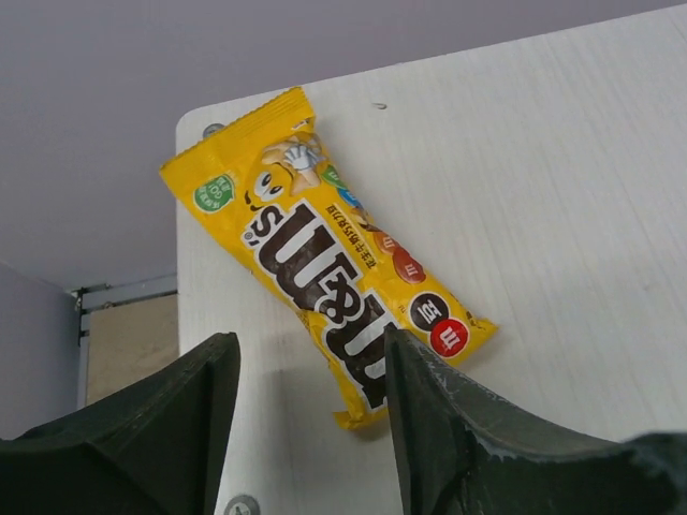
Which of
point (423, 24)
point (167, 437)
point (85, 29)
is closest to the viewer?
point (167, 437)

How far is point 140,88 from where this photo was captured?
0.331 metres

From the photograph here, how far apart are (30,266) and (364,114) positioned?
48.8cm

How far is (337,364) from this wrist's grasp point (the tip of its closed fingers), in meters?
0.011

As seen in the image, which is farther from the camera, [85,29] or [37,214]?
[37,214]

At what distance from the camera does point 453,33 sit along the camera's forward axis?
1.114 feet

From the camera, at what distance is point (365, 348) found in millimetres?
148

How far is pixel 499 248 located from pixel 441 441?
109mm

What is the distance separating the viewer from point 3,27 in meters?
0.274

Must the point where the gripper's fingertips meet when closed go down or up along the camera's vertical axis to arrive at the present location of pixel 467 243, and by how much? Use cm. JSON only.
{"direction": "up", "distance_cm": 3.2}

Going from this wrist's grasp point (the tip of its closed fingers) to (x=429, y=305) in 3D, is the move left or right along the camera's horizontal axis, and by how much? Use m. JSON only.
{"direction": "right", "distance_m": 0.038}

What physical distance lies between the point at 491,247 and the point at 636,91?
9.8cm

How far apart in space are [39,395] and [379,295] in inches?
20.46

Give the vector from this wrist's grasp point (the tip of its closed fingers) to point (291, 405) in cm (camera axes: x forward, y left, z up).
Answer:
(1.4, 0.9, -2.6)

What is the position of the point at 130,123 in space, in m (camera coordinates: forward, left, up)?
(0.359, 0.167, 0.105)

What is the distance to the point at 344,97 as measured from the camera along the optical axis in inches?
8.43

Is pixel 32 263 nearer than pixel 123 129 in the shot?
No

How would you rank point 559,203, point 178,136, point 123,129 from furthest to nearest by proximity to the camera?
point 123,129 → point 178,136 → point 559,203

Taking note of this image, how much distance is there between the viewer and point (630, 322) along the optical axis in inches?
6.31

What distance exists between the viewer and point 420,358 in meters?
0.112

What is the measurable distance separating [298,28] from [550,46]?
169 millimetres

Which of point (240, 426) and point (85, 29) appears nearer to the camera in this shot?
point (240, 426)

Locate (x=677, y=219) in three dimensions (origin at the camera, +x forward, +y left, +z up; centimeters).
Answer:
(17.3, -12.6, 1.4)

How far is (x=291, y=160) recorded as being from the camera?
16.9cm

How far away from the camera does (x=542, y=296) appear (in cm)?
16.7

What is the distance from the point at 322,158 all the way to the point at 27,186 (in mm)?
352

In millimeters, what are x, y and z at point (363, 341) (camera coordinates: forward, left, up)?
(148, -6, -27)
